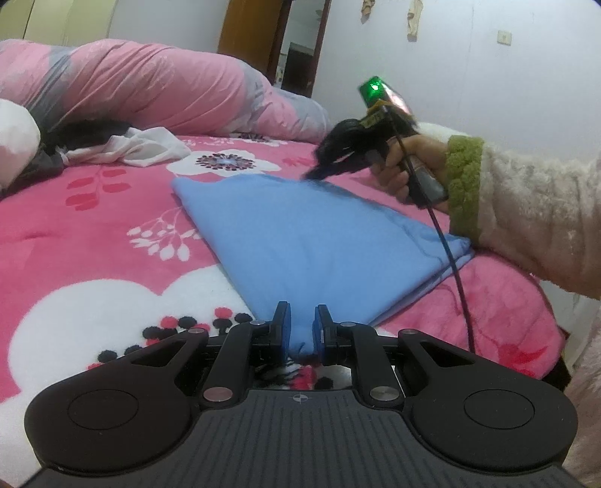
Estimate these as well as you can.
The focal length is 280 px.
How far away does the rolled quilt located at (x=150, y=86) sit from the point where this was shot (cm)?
Approximately 54.9 cm
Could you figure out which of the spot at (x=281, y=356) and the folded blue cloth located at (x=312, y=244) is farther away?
The folded blue cloth located at (x=312, y=244)
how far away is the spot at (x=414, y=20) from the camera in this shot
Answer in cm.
Approximately 121.8 cm
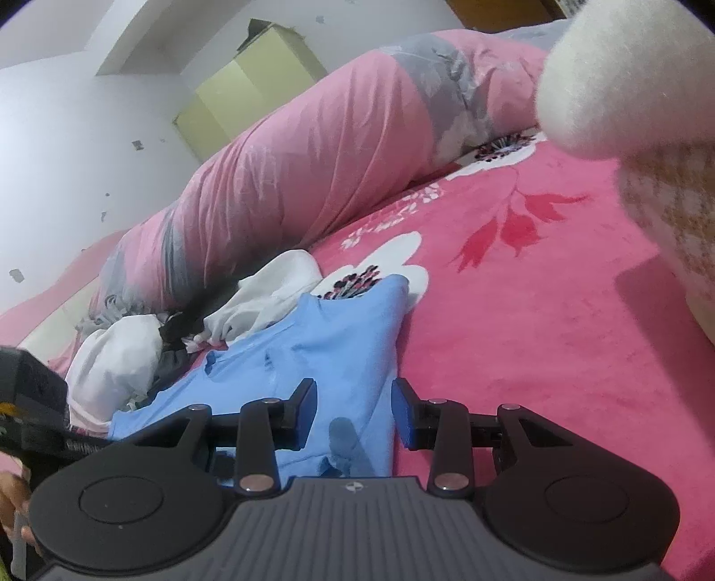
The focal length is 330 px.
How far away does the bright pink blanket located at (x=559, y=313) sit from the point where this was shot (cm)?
Approximately 16.4 cm
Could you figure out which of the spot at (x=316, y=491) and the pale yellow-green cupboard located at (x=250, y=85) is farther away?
The pale yellow-green cupboard located at (x=250, y=85)
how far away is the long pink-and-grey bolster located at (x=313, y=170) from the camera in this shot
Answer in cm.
Approximately 53.0 cm
